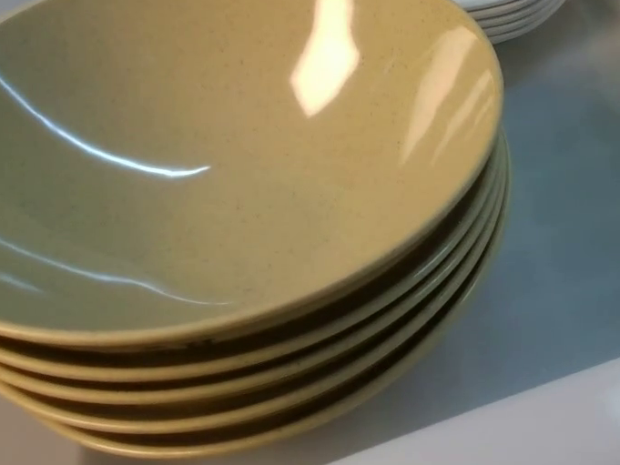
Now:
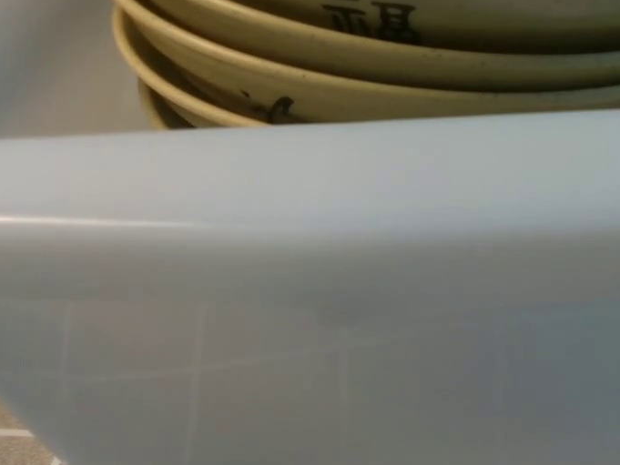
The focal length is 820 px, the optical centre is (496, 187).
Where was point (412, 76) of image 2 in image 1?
[222, 379]
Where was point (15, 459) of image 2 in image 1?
out of view
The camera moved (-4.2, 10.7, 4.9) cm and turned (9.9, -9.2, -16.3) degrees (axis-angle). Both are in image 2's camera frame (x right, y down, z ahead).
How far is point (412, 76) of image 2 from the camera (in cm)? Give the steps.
Match in image 1: (222, 379)
Lens distortion: small
Without the rotation = (222, 379) rotated by (-9.9, 9.2, 16.3) degrees = (289, 453)
Disparity in y = 453 − 76 = 377 px
Pixels from centre = 453 − 187 = 266 px
Depth = (focal length × move down − pixels from centre × move ahead) ÷ disparity = (820 × 10.7 − 266 × 4.9) ÷ 377 = (8774 − 1303.4) ÷ 377 = 7470.6 ÷ 377 = 19.8 cm
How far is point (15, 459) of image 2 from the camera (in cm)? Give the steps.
Match in image 1: out of view, so can't triangulate
Estimated depth ≈ 26.2 cm
